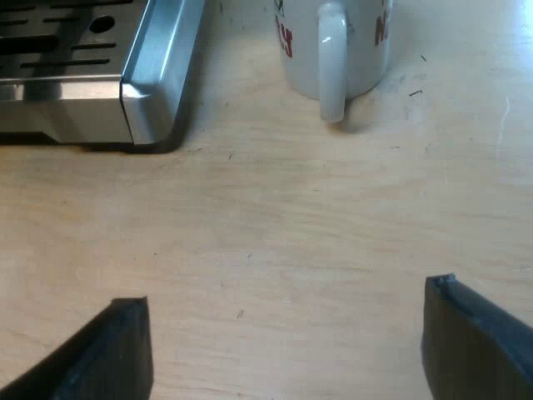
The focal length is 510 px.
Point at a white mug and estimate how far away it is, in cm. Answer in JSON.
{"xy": [334, 41], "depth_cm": 29.5}
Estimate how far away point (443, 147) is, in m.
0.339
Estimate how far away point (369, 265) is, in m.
0.300
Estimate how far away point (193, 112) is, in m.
0.385
